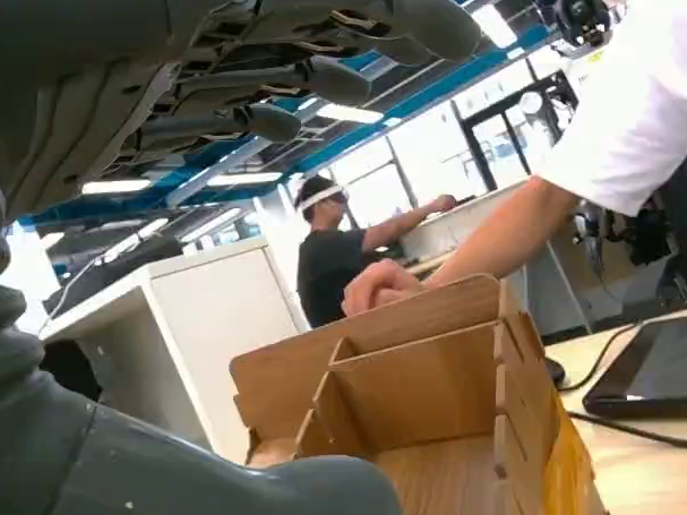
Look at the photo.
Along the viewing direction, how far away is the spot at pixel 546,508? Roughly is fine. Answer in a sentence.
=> In camera coordinates, the spot at pixel 546,508 has a depth of 16 cm.
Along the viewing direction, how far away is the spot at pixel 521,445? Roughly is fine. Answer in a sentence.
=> In camera coordinates, the spot at pixel 521,445 has a depth of 16 cm.
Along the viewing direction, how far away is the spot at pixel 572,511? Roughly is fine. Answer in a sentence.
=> In camera coordinates, the spot at pixel 572,511 has a depth of 18 cm.
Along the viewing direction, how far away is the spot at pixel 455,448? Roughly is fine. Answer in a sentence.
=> In camera coordinates, the spot at pixel 455,448 has a depth of 22 cm.
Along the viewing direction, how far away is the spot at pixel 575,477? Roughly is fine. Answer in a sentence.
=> In camera coordinates, the spot at pixel 575,477 has a depth of 19 cm.
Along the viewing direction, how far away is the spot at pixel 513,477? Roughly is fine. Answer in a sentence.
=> In camera coordinates, the spot at pixel 513,477 has a depth of 14 cm.
